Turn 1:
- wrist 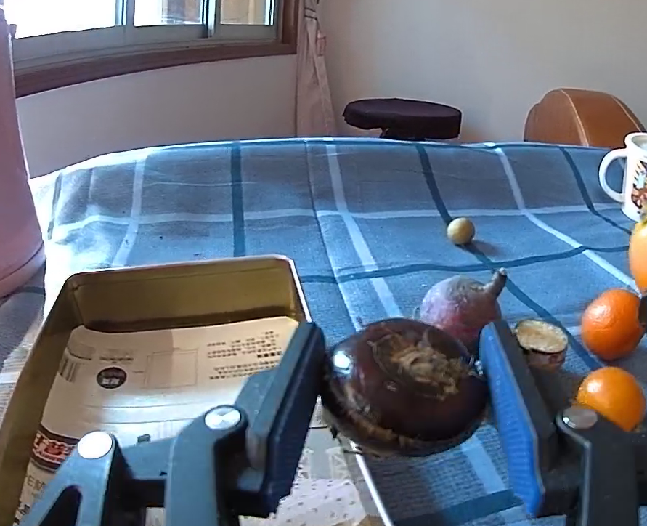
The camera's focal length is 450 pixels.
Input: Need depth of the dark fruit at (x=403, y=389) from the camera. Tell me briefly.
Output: Roughly 97 mm.
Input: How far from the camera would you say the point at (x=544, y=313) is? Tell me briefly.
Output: It's 293 mm away.
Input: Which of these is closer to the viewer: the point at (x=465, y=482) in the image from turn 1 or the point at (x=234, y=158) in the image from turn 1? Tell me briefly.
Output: The point at (x=465, y=482) in the image from turn 1.
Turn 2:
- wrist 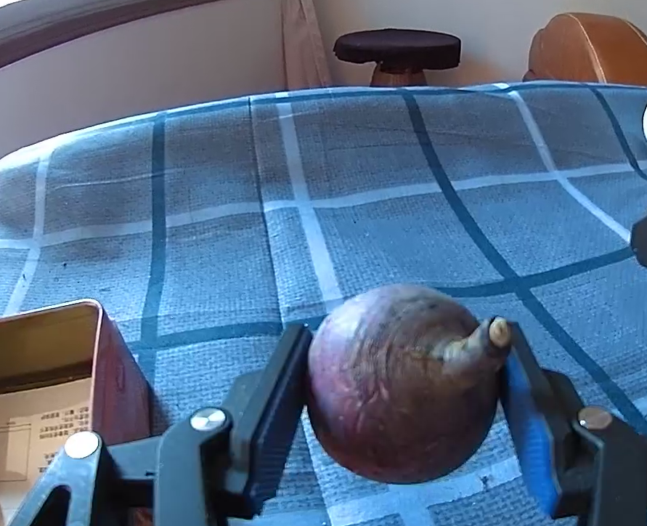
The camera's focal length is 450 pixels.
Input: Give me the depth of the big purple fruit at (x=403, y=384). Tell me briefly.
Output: 89 mm.
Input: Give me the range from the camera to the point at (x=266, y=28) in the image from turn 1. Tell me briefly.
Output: About 2088 mm from the camera.
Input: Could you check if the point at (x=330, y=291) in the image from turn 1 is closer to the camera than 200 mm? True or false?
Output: false
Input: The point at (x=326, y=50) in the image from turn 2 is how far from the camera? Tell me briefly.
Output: About 2342 mm from the camera.
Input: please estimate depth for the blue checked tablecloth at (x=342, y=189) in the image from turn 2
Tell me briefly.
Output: It's roughly 315 mm from the lens.
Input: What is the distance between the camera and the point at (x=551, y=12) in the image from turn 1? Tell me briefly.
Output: Approximately 1938 mm.
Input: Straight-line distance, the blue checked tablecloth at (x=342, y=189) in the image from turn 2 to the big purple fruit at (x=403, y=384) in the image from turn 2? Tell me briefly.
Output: They're about 239 mm apart.
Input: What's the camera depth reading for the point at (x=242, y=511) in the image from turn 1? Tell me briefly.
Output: 72 mm.
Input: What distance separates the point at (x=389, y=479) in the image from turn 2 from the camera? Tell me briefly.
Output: Maybe 95 mm.
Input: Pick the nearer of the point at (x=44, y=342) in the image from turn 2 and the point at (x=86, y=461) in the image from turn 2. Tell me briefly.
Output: The point at (x=86, y=461) in the image from turn 2, by the look of it.
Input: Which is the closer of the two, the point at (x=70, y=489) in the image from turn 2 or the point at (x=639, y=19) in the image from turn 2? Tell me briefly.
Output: The nearer one is the point at (x=70, y=489) in the image from turn 2.
